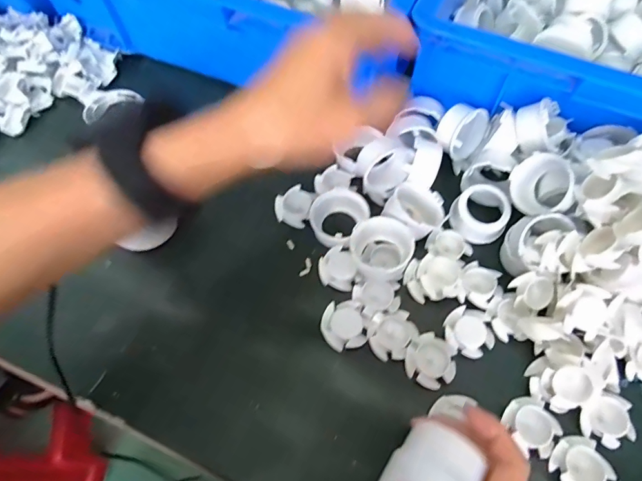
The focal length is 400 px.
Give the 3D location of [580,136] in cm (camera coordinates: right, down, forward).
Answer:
(24.9, -10.0, 36.1)

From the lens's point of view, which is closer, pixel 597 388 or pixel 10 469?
pixel 597 388

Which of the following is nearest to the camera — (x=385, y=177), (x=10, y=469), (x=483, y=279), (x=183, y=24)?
(x=483, y=279)

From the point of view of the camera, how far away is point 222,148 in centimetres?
21.9

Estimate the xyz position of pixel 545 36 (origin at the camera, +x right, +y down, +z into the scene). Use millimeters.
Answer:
(213, -193, 356)

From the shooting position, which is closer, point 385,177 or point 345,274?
point 345,274

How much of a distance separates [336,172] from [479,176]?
0.486 ft

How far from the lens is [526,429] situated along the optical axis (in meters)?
0.305

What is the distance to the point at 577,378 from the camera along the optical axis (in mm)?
293

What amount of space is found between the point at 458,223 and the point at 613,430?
0.203 meters

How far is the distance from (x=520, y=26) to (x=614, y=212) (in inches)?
8.75

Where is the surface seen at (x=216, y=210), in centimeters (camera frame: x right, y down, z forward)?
(-9.6, -2.9, 38.8)

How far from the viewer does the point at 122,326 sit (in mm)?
352

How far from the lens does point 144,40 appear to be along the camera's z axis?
0.496 m

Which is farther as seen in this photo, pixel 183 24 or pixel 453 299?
pixel 183 24

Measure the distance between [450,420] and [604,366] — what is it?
13.5 centimetres

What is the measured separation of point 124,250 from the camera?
0.383 metres

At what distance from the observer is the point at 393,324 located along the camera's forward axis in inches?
13.26

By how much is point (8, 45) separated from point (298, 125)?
0.423m

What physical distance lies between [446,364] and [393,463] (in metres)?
0.098

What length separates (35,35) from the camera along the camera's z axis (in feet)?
1.521

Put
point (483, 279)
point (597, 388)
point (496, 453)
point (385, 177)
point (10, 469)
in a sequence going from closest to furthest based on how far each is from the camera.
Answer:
1. point (496, 453)
2. point (597, 388)
3. point (483, 279)
4. point (385, 177)
5. point (10, 469)

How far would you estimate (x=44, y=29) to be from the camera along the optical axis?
1.581 feet
